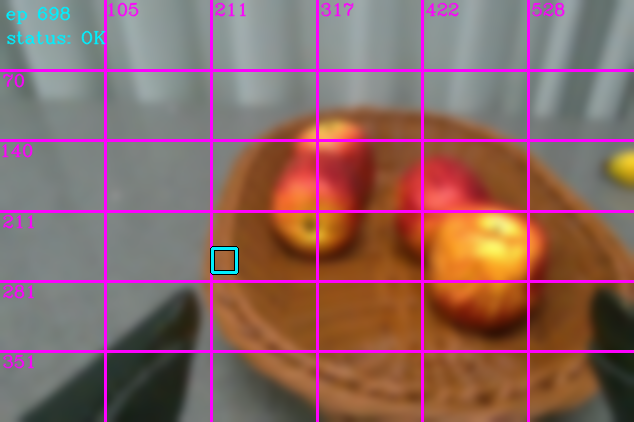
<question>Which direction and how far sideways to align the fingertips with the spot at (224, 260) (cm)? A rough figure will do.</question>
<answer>It's 7 cm to the left.</answer>
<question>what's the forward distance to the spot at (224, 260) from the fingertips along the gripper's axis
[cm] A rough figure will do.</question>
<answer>About 12 cm, forward only.</answer>
